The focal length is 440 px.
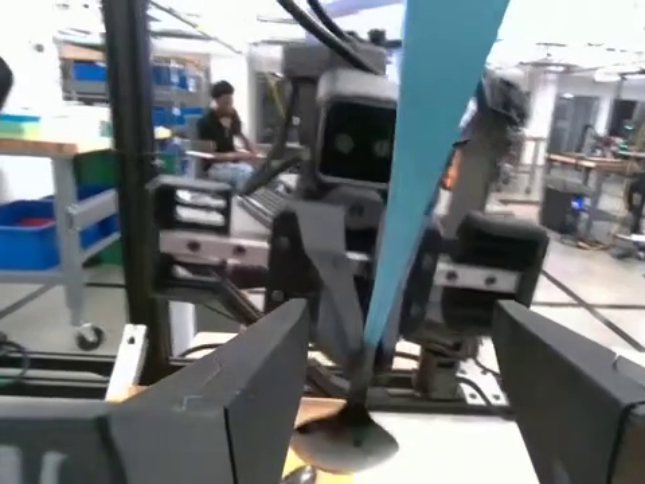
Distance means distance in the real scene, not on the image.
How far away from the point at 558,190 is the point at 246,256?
16.065ft

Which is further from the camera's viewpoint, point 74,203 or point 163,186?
point 74,203

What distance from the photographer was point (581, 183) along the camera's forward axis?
170.01 inches

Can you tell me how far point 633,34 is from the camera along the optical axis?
151.38 inches

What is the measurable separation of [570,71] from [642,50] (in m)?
0.662

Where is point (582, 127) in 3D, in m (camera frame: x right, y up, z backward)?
(2.804, 1.240, -4.481)

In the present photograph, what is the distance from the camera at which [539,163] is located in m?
4.735

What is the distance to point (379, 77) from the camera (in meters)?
0.224

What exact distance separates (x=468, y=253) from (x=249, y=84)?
452.6 centimetres

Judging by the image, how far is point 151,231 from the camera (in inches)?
7.58

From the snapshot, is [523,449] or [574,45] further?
[574,45]

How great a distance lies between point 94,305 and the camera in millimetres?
2393

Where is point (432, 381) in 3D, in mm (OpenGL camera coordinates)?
(140, -176, -543)

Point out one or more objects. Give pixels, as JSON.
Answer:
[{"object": "teal handle", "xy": [421, 162]}]

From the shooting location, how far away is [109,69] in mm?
444

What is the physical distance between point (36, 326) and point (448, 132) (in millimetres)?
2523

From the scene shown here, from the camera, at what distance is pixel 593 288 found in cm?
311.7

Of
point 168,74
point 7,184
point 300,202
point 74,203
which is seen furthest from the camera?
point 168,74
